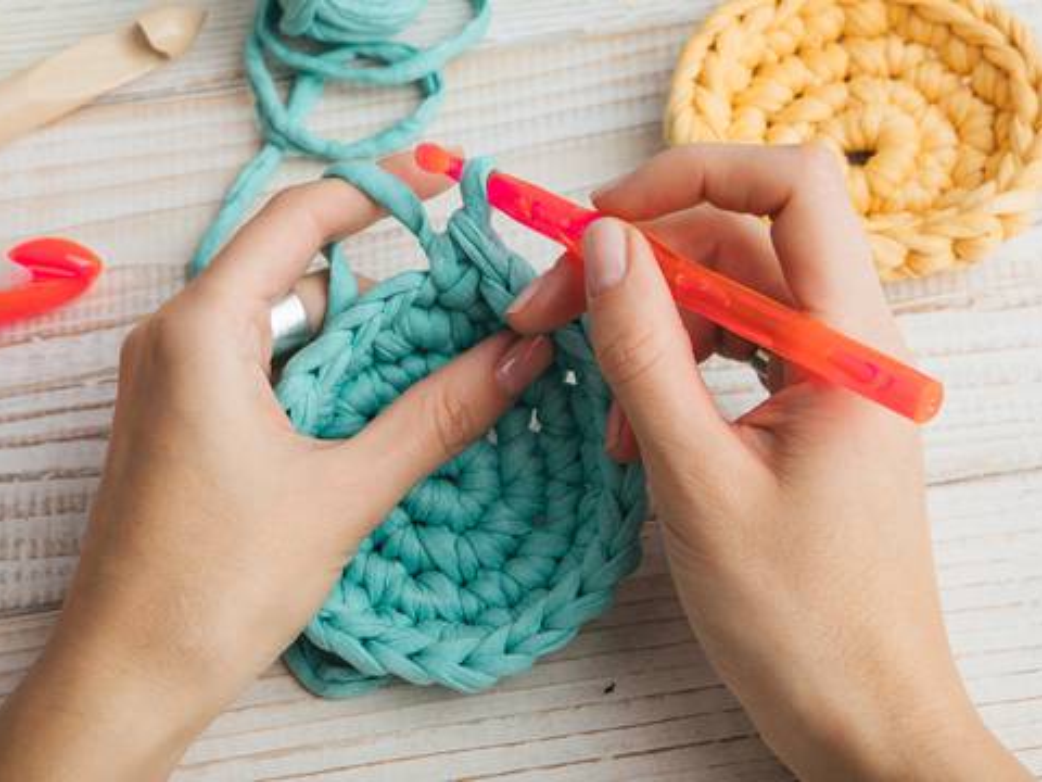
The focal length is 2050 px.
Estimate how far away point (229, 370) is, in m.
0.506
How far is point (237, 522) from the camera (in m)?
0.499
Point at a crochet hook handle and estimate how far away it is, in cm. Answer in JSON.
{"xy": [719, 300], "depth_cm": 50.6}
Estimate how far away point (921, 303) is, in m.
0.593
